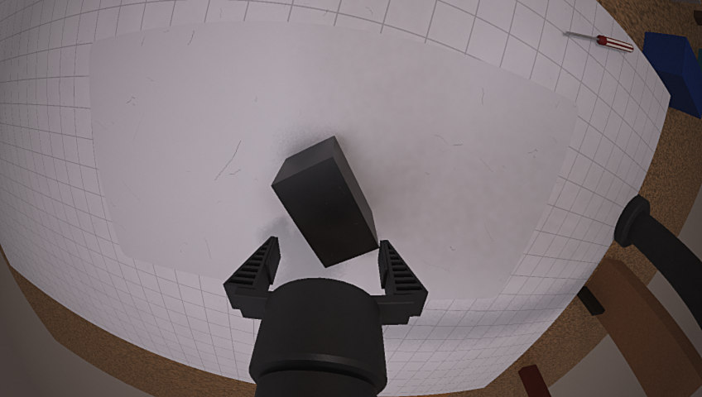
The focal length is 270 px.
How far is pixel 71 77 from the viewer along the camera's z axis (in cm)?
15.5

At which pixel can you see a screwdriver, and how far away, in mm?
[608,41], 152 mm

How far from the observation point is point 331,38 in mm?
174

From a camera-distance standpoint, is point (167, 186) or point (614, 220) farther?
point (614, 220)

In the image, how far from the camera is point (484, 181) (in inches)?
9.15

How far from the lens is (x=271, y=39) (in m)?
0.171

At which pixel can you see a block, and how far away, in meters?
[326,203], 0.175 meters

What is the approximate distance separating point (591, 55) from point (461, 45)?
164mm

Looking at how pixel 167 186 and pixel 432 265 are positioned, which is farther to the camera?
pixel 432 265

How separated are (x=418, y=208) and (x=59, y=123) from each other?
1.405ft

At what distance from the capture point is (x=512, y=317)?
1.126ft

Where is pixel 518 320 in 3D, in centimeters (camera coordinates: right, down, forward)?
(27.5, 20.0, 35.0)

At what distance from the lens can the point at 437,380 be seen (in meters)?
0.428

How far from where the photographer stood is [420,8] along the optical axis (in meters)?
0.164

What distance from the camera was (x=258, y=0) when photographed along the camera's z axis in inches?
6.15

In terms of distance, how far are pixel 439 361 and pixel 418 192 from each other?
0.336 meters

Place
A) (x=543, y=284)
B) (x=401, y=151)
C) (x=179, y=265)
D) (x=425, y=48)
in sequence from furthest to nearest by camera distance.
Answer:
(x=543, y=284), (x=179, y=265), (x=401, y=151), (x=425, y=48)

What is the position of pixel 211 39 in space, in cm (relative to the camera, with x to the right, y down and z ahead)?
(-11.0, -12.5, 16.6)

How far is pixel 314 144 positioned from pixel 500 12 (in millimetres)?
196
